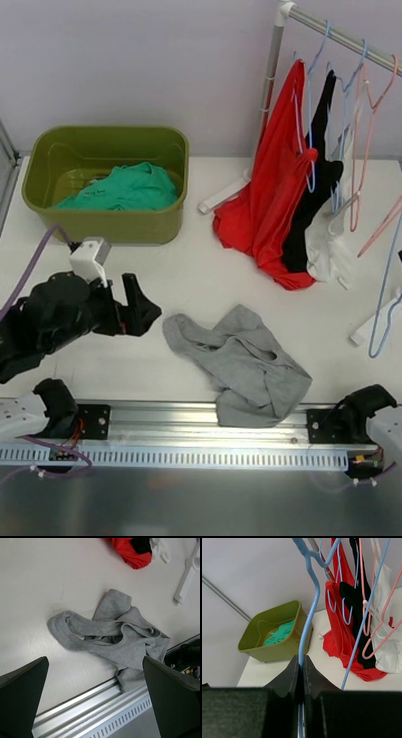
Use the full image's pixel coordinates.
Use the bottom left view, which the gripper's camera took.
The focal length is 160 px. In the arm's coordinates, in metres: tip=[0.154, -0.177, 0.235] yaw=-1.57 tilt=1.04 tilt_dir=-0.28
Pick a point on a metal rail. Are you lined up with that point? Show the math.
Metal rail: at (100, 704)
Going straight down, the gripper lands at: (51, 656)
Error right in the image ≈ 0.123 m
Error up in the image ≈ -0.118 m
Image right, in the arm's axes = (cos(yaw), sin(yaw)) = (cos(-1.57), sin(-1.57)) = (0.001, -1.000)
Image up, in the arm's axes = (-sin(yaw), cos(yaw)) = (1.000, 0.001)
Move = error right * image right + error up * image up = 0.123 * (0.001, -1.000) + (-0.118) * (1.000, 0.001) = (-0.118, -0.123) m
Target = tip + move = (0.154, -0.177) + (-0.118, -0.123) = (0.036, -0.300) m
Length of the move = sqrt((-0.118)^2 + (-0.123)^2) = 0.170 m
Lined up (within 0.02 m)? 0.170 >= 0.02, so no
